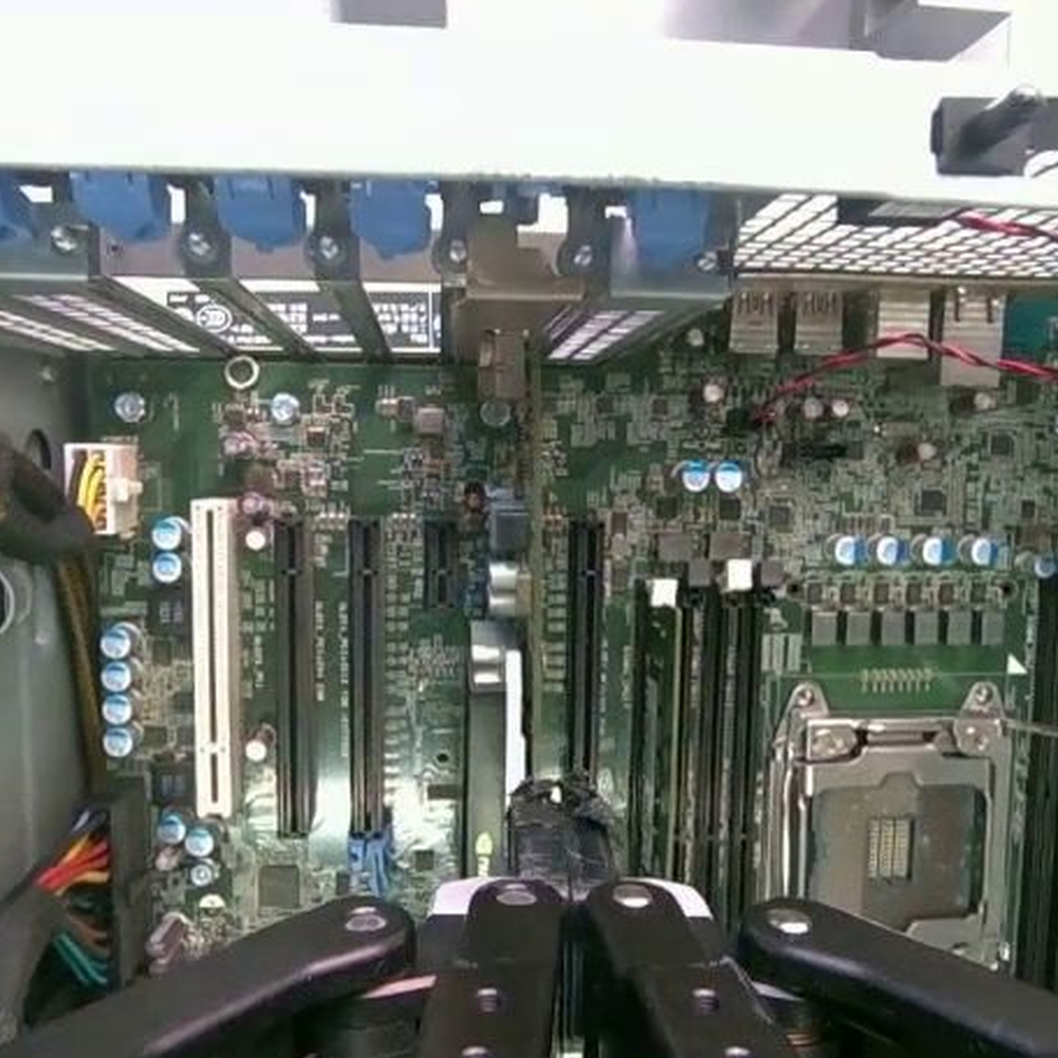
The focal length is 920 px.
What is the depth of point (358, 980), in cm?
9.2
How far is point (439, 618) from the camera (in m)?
0.26
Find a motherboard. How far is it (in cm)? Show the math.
Pixel: (404, 592)
Opposite edges: (103, 612), (1038, 625)
Apparent span = √((1038 - 103)² + (625 - 612)²) = 935 px
True span ≈ 27.4 cm
Distance = focal length × true span / apparent span = 920 × 27.4 / 935 = 27.0 cm
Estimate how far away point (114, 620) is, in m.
0.25
